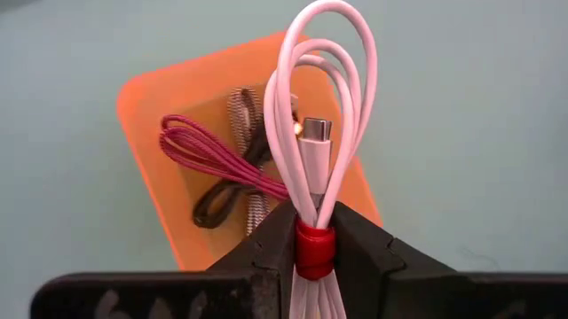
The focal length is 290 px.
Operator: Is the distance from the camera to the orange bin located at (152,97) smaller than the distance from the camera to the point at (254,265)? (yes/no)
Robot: no
